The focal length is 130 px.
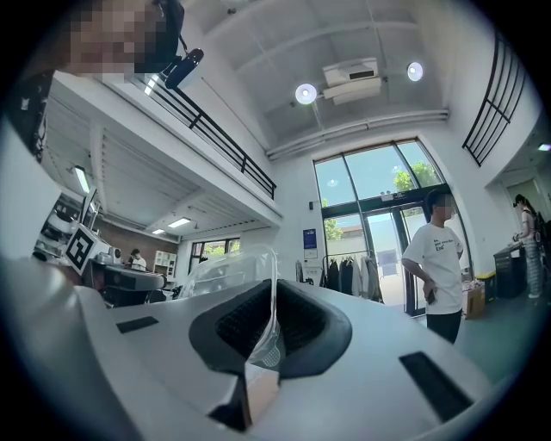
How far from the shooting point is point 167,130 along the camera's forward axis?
114.1 cm

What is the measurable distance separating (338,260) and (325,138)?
3.424 meters

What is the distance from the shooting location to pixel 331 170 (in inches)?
144.78

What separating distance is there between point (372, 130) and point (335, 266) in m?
4.086

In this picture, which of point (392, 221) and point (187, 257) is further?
point (187, 257)

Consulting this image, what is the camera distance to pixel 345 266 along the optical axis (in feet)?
7.407

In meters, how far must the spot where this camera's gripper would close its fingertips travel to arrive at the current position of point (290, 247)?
3.173

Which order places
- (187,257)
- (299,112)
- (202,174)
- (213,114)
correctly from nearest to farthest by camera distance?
(202,174) → (213,114) → (299,112) → (187,257)

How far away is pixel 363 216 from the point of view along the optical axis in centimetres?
281.8

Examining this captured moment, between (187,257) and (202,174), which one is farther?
(187,257)

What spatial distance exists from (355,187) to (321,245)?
1.841 metres

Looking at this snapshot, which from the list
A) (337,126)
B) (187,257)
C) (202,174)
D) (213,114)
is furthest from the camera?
(187,257)

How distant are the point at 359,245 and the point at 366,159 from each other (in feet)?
8.405

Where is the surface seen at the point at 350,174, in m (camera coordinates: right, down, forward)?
(2.122, -1.239, 3.321)

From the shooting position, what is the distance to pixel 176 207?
266.8 cm

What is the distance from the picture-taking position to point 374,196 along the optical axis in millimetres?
2825

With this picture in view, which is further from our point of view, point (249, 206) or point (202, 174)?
point (249, 206)

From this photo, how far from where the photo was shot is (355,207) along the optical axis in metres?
2.967

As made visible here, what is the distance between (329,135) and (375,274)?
12.423 feet

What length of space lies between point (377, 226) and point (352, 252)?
0.939 metres

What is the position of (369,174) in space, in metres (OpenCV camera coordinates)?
(2.585, -1.203, 3.060)

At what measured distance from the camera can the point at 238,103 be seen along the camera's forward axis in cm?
292.2

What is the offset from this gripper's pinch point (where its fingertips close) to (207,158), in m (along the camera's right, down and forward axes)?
(-0.988, -0.900, 1.543)

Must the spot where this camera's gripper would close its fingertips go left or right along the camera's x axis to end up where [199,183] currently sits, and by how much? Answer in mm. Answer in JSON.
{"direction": "left", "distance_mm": 1126}

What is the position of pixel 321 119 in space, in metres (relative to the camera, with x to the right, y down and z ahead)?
(1.544, -3.371, 3.700)

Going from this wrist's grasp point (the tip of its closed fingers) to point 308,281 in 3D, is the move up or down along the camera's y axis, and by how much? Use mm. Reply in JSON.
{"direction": "down", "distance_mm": 994}

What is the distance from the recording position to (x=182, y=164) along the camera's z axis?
4.452ft
